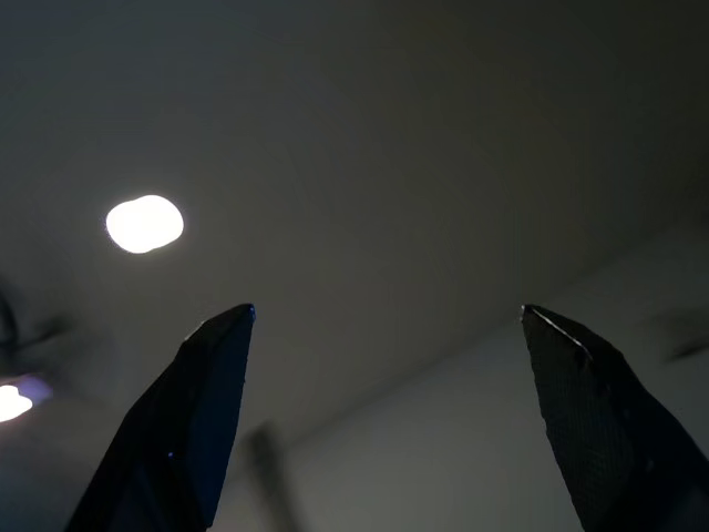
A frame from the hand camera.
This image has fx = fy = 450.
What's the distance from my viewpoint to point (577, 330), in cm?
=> 9 cm
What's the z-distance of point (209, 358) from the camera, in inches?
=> 3 in
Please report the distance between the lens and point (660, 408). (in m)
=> 0.07 m
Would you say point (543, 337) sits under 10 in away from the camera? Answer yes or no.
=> yes
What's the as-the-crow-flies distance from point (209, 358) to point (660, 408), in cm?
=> 8 cm
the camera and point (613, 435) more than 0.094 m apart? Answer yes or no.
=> no
